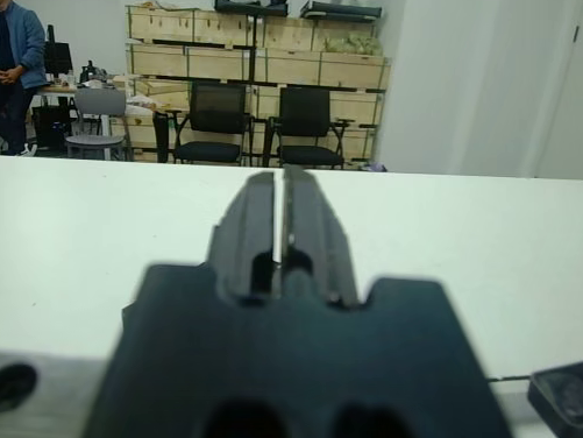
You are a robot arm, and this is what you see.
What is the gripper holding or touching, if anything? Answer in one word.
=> Nothing
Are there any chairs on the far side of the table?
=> Yes, there are chairs beyond the far edge of the table.
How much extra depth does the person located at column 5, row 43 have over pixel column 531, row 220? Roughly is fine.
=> Roughly 1.5 m
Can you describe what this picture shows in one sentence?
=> A dark robot gripper reaches over a mostly bare white table, with chairs, stacked wooden crates and a person standing in the background.
